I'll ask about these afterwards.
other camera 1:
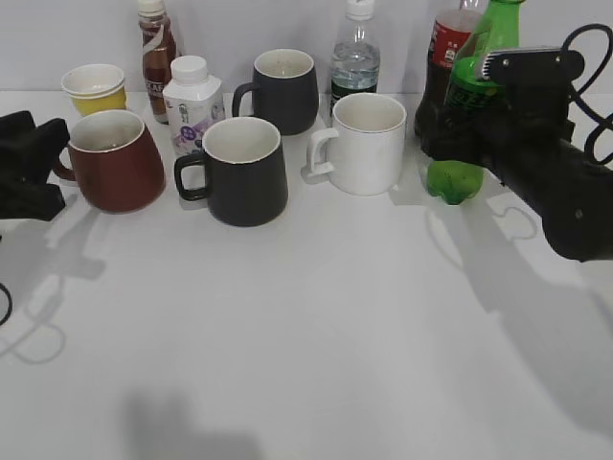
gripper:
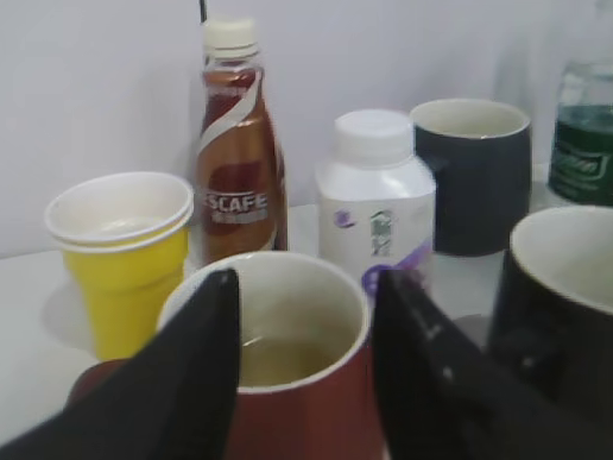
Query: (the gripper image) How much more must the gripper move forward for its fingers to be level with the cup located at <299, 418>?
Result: 3.7 cm
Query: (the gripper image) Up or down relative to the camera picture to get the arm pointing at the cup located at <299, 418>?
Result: down
